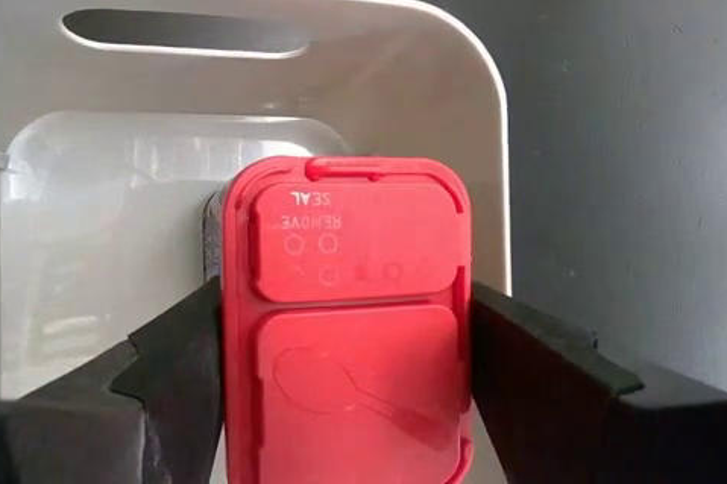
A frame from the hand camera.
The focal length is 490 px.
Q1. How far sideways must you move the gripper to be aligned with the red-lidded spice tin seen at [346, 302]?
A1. Left: 0.4 centimetres.

